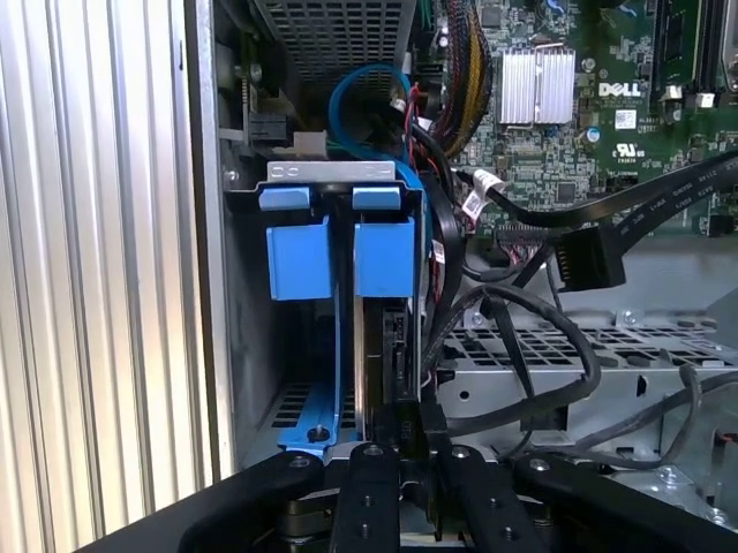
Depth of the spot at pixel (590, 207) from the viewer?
~16.8 centimetres.
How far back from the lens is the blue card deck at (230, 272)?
I don't see the blue card deck anywhere in the frame.
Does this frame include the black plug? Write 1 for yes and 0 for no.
1
